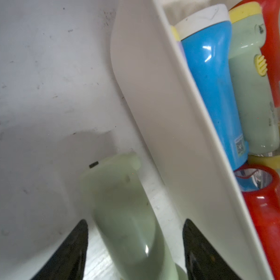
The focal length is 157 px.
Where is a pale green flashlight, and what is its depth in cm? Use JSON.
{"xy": [124, 217], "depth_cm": 8.8}
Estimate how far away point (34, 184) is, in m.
0.103
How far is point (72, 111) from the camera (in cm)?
11.4
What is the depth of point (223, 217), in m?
0.075
